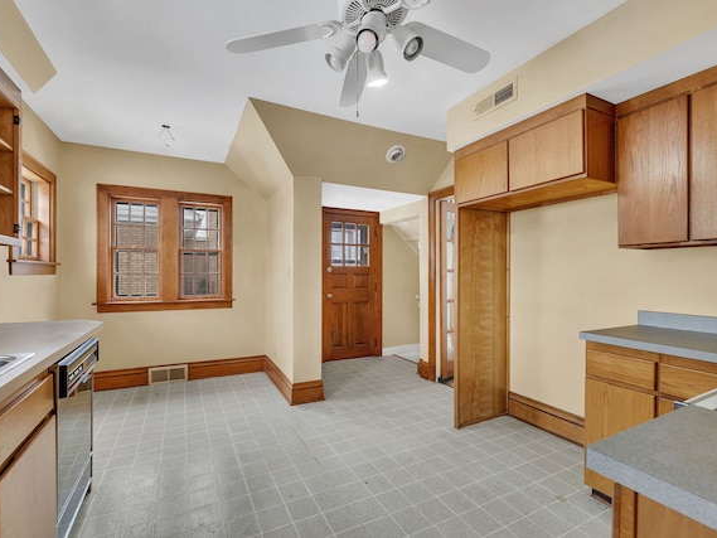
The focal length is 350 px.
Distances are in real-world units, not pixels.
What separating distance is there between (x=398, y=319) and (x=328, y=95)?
11.8ft

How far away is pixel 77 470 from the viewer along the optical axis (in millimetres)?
1734

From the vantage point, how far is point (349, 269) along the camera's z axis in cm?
511

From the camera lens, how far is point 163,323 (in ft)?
12.8

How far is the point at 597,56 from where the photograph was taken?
1.93 metres

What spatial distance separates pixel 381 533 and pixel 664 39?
271 centimetres

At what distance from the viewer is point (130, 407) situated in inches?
126

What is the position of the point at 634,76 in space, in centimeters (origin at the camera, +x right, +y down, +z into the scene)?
(143, -100, 188)

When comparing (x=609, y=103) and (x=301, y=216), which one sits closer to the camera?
(x=609, y=103)

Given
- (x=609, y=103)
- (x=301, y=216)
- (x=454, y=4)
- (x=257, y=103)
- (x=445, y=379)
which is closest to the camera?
(x=454, y=4)

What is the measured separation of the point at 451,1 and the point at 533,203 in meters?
1.63

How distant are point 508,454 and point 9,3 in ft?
13.0

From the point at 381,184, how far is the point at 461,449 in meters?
2.61

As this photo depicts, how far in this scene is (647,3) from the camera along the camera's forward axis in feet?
5.67

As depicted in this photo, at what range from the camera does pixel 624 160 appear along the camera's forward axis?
216cm

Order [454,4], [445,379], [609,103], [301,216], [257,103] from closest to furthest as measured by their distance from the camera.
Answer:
[454,4] < [609,103] < [257,103] < [301,216] < [445,379]

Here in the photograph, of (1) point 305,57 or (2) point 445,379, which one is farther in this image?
(2) point 445,379

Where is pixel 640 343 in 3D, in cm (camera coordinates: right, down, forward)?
(142, 38, 182)

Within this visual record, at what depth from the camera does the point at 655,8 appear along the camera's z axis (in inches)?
66.8

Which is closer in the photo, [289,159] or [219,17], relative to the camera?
[219,17]

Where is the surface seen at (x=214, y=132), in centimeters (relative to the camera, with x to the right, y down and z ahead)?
(-141, -132, 335)

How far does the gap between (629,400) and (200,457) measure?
8.66 ft

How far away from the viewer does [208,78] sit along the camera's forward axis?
2.46 metres
